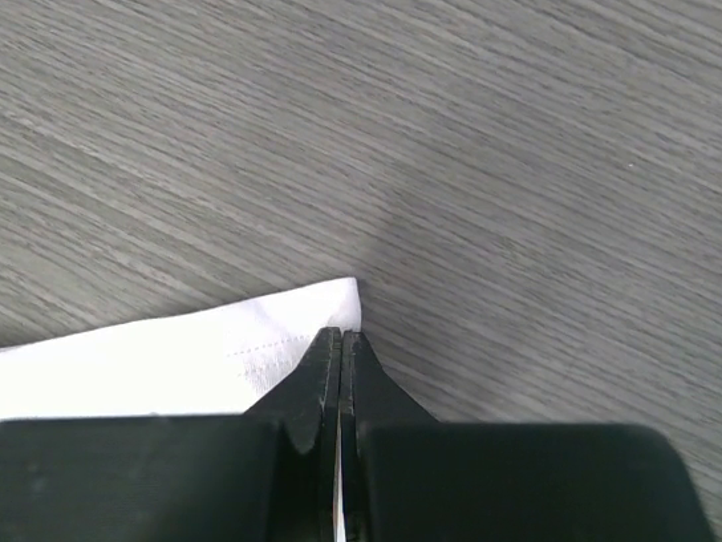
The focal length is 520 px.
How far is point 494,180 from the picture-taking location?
0.154 metres

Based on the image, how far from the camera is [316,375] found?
0.104 meters

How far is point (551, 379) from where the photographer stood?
0.151 metres

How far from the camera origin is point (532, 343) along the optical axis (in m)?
0.152

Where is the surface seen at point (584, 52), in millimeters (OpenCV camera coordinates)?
(66, -64, 154)

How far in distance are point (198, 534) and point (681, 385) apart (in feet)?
0.521

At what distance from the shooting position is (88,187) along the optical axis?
0.157m

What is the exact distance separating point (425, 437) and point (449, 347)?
0.120m

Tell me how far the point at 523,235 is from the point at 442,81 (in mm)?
52

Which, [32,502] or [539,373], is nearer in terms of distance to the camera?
[32,502]

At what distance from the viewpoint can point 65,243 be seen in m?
0.156

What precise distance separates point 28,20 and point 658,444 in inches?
7.73

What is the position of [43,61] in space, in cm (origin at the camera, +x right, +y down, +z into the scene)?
(-9.8, -6.5, 15.8)

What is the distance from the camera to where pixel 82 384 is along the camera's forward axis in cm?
15.2

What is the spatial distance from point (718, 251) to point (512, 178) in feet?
0.207

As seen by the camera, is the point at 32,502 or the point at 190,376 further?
the point at 190,376

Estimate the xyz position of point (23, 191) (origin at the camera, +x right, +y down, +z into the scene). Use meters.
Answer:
(-0.104, -0.024, 0.157)

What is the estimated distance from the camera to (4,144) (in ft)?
0.518

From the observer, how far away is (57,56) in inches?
6.24

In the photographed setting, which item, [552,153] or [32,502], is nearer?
[32,502]

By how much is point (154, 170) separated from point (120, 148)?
0.043 feet
